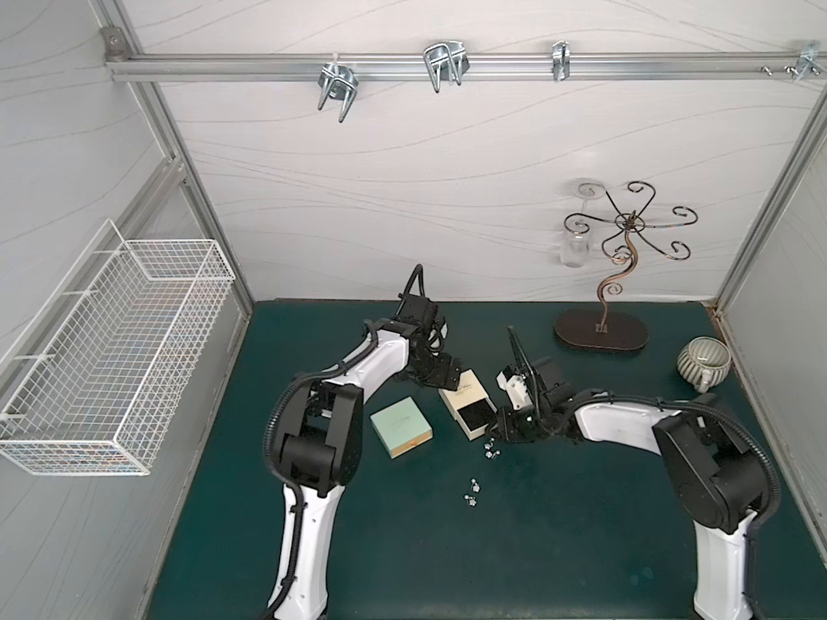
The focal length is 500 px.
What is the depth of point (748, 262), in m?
1.150
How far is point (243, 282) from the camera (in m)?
1.201
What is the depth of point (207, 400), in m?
1.037
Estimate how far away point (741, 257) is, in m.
1.151
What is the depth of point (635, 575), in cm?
83.2
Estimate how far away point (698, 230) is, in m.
0.930
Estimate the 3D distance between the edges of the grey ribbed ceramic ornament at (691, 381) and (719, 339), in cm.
13.1
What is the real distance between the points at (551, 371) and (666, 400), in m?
0.239
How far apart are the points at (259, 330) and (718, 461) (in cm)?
102.0
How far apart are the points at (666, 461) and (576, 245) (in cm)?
61.3
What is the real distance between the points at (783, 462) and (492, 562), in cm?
64.5
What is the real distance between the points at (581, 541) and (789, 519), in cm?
39.2
